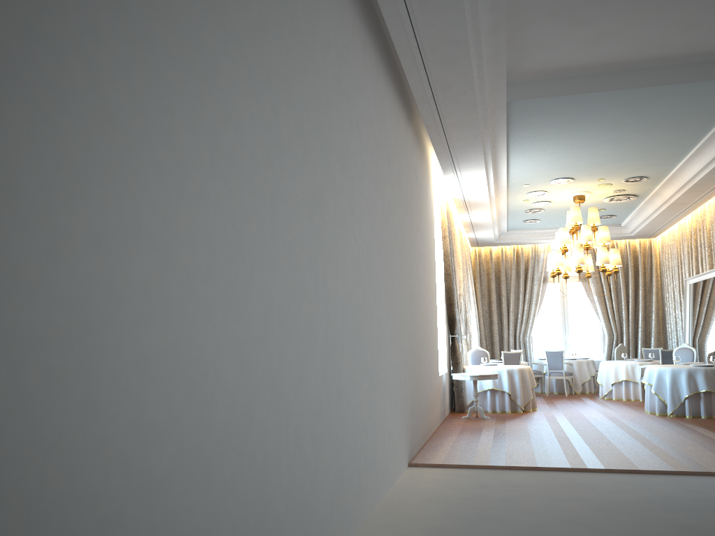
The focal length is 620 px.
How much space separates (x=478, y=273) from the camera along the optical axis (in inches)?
704

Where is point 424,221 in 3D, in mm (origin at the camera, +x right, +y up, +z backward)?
(984, 685, -9141)

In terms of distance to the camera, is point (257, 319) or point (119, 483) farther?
point (257, 319)

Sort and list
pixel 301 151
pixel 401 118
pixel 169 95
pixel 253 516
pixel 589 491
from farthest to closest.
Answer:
pixel 401 118 > pixel 589 491 > pixel 301 151 > pixel 253 516 > pixel 169 95

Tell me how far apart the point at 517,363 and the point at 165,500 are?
1233 cm

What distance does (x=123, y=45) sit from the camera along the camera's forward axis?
1919mm

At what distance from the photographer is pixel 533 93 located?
25.4 feet

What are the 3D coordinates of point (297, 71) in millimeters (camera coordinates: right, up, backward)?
(-350, 1140, -3590)

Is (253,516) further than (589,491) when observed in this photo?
No

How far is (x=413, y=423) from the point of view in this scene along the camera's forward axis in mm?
7304

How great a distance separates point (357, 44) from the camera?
520cm

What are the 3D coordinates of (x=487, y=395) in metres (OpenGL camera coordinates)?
(2.44, -2.39, -11.60)

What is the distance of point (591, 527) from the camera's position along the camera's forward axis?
4483 millimetres

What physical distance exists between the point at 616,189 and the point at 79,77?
12.3 metres

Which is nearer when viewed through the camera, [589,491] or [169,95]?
[169,95]

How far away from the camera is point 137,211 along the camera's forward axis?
196 cm

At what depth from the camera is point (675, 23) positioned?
642 cm

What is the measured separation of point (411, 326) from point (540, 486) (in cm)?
239

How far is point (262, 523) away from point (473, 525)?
2.31 m

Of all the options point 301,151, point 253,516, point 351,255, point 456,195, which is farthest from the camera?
point 456,195

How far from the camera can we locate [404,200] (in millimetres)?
7376

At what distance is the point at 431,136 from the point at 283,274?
219 inches

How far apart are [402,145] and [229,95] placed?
4920 millimetres
